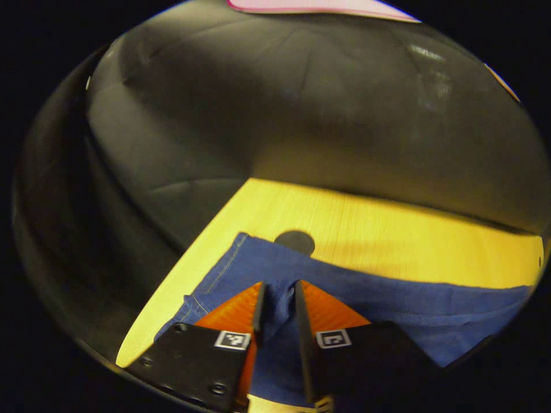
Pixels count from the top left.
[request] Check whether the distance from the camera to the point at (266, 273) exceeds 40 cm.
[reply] No
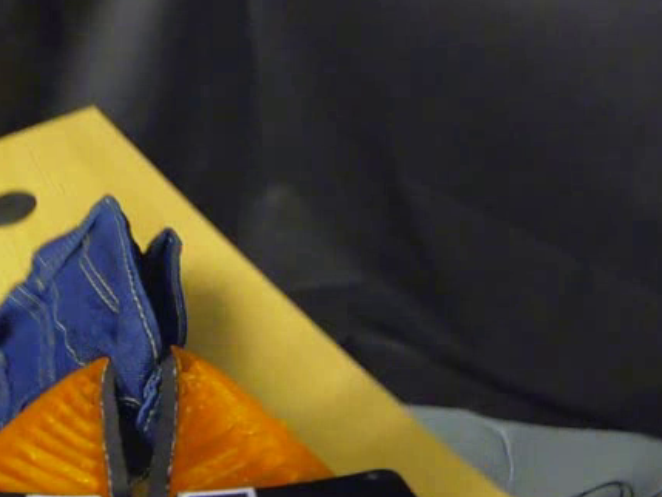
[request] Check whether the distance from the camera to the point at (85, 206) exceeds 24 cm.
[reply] Yes
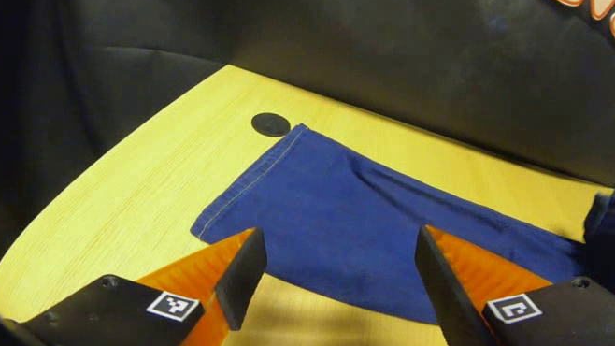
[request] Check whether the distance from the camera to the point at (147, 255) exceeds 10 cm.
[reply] Yes
